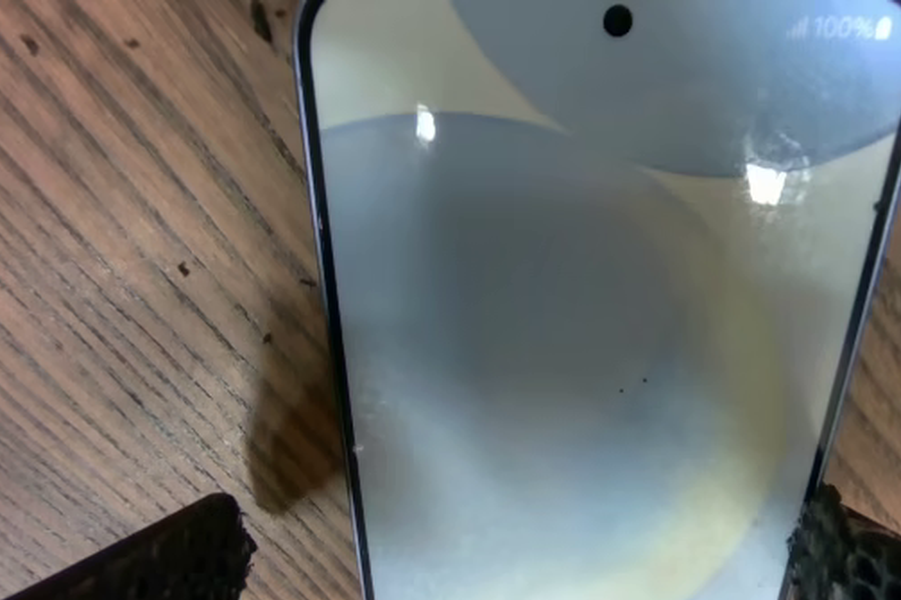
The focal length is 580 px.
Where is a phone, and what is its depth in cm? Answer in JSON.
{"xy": [606, 167], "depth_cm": 7.8}
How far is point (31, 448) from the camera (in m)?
0.098
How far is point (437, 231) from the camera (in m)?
0.081
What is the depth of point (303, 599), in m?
0.113
